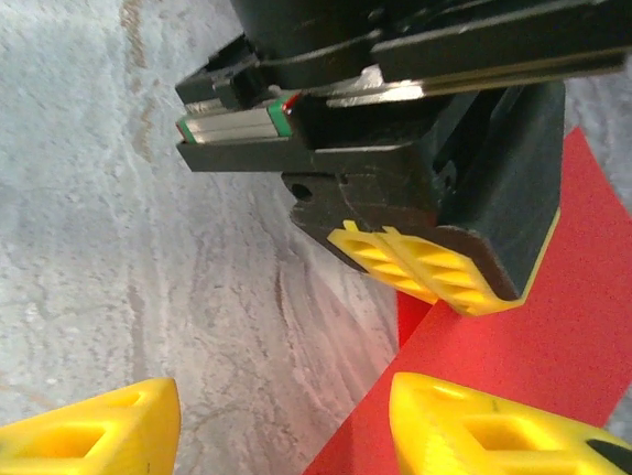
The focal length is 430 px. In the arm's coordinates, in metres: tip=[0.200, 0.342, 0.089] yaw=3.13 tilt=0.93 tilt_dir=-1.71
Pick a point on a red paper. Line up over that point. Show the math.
Red paper: at (555, 354)
Spot straight below the gripper: (253, 420)
Gap right in the image ≈ 0.114 m
Gap up in the image ≈ 0.021 m
Image right, in the arm's axes = (cos(yaw), sin(yaw)) = (cos(3.13), sin(3.13)) = (-1.000, 0.012)
Image up, in the arm's axes = (-sin(yaw), cos(yaw)) = (-0.012, -1.000)
Move = gap right × image right + gap up × image up = 0.114 × (-1.000, 0.012) + 0.021 × (-0.012, -1.000) = (-0.114, -0.020) m
Goal = tip + move = (0.200, 0.342) + (-0.114, -0.020) = (0.086, 0.322) m
Length of the move = √((-0.114)² + (-0.020)²) = 0.116 m
Already lined up (within 0.02 m)? 0.116 ≥ 0.02, so no
